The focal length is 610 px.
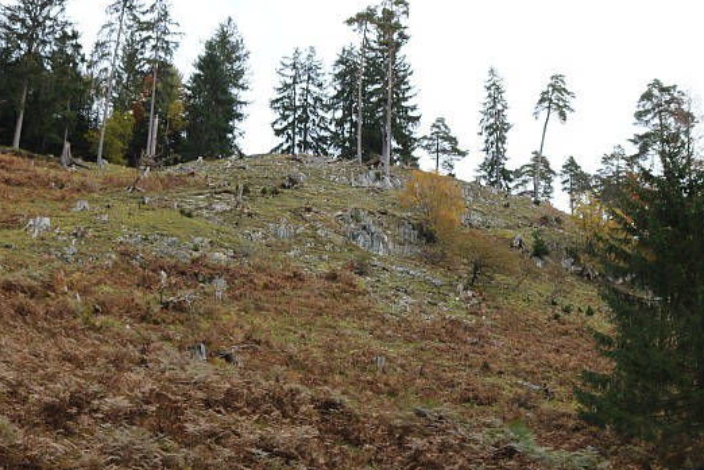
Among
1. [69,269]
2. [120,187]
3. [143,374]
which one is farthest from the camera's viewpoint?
[120,187]

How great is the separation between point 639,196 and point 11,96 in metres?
44.7

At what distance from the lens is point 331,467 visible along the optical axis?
887 cm

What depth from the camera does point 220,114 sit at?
60.2 m

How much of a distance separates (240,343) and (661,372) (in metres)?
10.3

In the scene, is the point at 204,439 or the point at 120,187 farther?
the point at 120,187

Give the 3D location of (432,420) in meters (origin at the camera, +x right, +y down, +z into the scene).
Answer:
(1.70, 3.88, 12.51)

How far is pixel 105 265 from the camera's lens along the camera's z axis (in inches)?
826

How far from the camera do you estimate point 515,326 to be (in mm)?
24438

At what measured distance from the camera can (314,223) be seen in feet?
103

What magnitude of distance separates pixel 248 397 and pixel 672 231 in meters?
9.37

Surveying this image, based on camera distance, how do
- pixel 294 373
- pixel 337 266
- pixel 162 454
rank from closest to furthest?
1. pixel 162 454
2. pixel 294 373
3. pixel 337 266

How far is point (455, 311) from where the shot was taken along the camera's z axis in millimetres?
24975

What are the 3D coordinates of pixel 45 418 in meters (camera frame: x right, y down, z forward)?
(-4.28, 2.58, 8.96)

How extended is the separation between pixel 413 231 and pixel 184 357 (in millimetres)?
21424

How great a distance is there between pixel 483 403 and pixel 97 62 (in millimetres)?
46191

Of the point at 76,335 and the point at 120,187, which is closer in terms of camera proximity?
the point at 76,335

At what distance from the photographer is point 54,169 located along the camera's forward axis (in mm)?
35293

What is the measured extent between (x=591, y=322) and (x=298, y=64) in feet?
168

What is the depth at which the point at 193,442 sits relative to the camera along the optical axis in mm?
8825

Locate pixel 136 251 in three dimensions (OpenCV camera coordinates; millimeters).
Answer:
(-7668, 618, 22700)

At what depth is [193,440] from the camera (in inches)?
348

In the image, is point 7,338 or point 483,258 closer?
point 7,338
